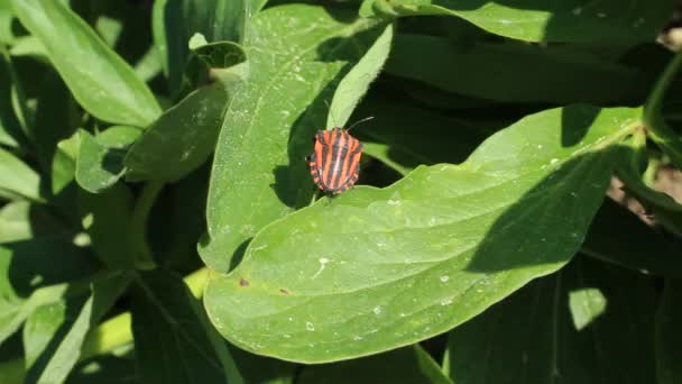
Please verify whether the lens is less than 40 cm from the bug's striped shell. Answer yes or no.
yes

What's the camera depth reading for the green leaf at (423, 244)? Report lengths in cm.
21.7 cm

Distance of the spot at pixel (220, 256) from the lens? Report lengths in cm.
22.1 cm

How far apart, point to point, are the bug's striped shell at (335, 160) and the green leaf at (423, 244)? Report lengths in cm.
1.9 cm

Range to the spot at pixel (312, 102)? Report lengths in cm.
23.6 cm

